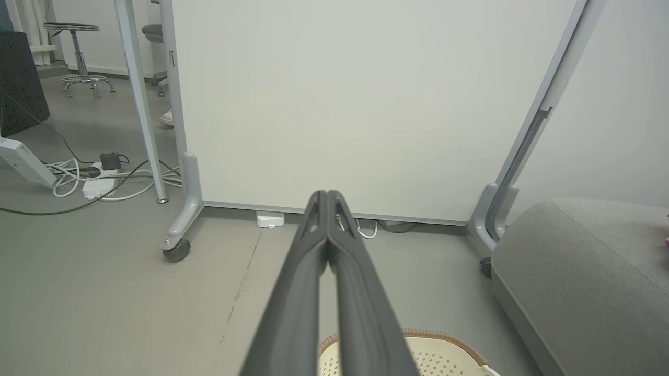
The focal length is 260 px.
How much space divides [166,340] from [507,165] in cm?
101.2

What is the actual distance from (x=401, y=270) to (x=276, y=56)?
0.688 m

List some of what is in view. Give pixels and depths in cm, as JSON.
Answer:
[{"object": "cream basket", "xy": [444, 347], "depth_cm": 43.8}, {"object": "grey seat", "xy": [585, 277], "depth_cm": 42.9}]

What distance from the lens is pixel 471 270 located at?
798 mm

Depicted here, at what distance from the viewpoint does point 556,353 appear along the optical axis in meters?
0.447

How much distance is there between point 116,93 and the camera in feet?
6.920

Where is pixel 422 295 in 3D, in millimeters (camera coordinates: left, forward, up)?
(-240, 694, -319)

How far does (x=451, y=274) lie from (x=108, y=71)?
12.081 ft

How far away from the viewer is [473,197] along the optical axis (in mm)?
852

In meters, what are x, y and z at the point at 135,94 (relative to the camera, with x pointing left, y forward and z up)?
(0.621, 0.776, 0.266)

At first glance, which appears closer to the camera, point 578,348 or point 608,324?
point 608,324

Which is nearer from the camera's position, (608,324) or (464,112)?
(608,324)

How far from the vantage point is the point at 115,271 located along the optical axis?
0.635 metres

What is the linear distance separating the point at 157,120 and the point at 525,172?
208.2cm

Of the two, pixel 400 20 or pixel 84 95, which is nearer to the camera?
pixel 400 20

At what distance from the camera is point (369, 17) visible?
0.592 meters

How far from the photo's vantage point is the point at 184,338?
52.2 centimetres

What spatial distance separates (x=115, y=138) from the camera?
1.377 metres
